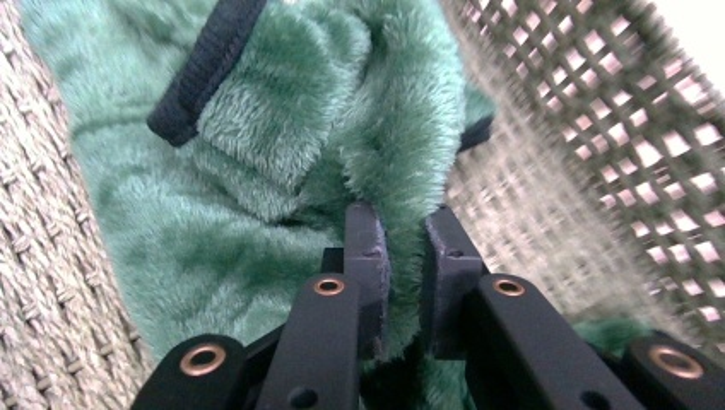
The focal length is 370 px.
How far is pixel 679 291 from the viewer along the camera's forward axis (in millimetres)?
153

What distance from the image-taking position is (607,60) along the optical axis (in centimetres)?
12.8

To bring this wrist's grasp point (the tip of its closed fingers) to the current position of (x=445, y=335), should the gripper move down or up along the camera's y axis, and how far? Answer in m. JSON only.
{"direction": "down", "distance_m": 0.020}

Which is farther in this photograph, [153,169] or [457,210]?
[457,210]

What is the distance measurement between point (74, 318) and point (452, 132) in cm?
14.5

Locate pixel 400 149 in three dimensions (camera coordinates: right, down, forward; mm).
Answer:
(10, -15, 98)

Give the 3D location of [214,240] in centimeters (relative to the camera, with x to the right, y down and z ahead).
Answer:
(-4.7, 1.1, 11.8)

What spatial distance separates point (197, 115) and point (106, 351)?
0.298 ft

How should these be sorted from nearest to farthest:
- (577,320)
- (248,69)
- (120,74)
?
(248,69)
(120,74)
(577,320)

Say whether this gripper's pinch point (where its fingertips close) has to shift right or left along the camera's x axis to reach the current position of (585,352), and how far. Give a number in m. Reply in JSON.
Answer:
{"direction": "right", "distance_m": 0.023}

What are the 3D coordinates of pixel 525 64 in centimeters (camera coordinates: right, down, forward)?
(7.1, -6.2, 16.1)

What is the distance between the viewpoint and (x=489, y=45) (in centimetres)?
17.3

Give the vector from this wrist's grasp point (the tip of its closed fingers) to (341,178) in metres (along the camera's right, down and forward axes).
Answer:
(-0.016, -0.016, 0.004)

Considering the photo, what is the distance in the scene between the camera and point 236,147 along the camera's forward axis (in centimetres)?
12.1

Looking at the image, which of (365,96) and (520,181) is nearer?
(365,96)

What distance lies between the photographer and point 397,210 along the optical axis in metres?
0.097

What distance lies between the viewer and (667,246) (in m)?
0.147

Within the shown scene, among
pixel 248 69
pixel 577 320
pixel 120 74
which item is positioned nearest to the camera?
pixel 248 69

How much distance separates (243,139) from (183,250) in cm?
4.0

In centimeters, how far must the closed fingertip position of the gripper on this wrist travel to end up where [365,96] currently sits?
4.3

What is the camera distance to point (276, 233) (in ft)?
0.401

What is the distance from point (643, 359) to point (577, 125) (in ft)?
0.405

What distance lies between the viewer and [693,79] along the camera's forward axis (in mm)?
108

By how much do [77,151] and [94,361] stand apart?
7.6 centimetres

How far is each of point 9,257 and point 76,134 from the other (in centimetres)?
5.1

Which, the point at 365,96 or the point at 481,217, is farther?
the point at 481,217

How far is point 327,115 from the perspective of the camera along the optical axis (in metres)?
0.117
